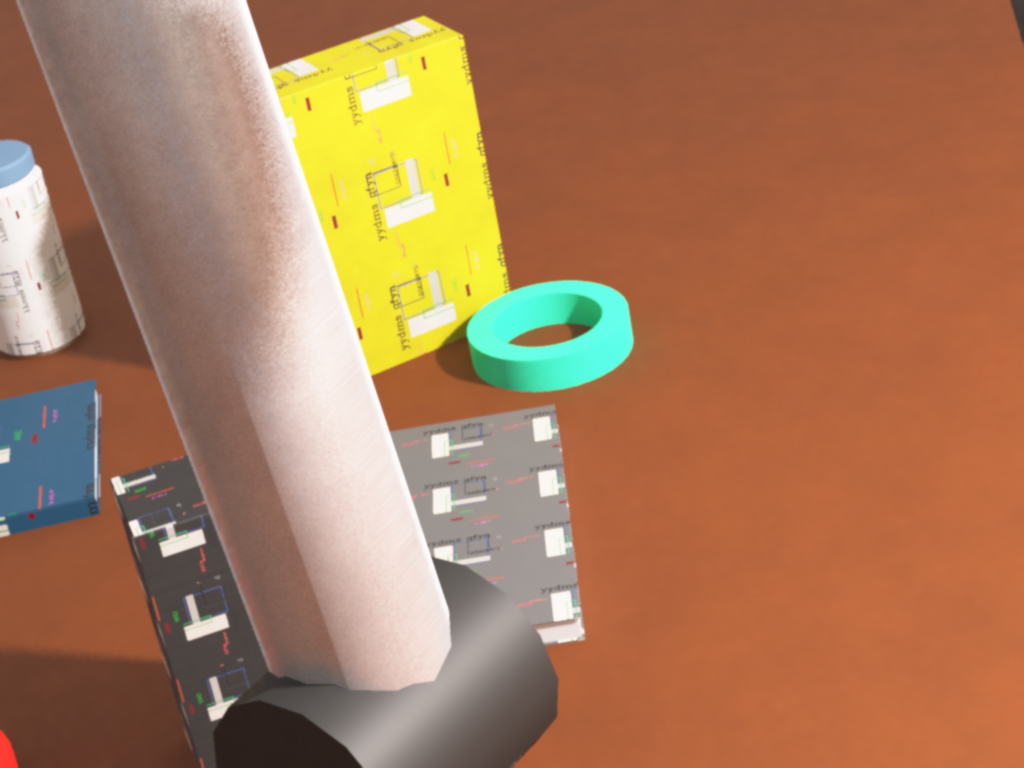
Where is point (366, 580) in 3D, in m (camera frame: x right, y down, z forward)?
(-0.057, 0.077, 0.860)

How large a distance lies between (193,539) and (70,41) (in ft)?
1.192

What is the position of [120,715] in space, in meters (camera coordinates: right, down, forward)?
(-0.217, 0.184, 1.223)

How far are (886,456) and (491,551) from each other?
24.7 centimetres

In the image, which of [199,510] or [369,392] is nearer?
[369,392]

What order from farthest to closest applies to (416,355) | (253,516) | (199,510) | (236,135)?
(416,355)
(199,510)
(253,516)
(236,135)

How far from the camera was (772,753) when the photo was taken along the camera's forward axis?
110.5cm

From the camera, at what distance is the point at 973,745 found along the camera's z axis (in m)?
1.085

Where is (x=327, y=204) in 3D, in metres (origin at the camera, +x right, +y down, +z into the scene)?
(-0.122, -0.118, 1.452)

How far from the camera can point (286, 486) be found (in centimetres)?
83.7

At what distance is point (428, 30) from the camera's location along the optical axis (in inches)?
57.99

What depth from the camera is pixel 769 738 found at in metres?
1.115

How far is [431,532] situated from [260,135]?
0.538 metres

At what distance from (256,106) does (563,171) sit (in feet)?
3.214

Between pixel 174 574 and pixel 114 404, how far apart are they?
0.486 metres

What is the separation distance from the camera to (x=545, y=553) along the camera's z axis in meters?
1.265

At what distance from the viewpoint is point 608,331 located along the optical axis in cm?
146.7

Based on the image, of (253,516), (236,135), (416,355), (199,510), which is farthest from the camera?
(416,355)

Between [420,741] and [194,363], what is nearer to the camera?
[194,363]

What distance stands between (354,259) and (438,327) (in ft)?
0.288

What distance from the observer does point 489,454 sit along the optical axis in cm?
137.1

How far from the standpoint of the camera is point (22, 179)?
1572mm

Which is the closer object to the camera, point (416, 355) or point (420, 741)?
point (420, 741)
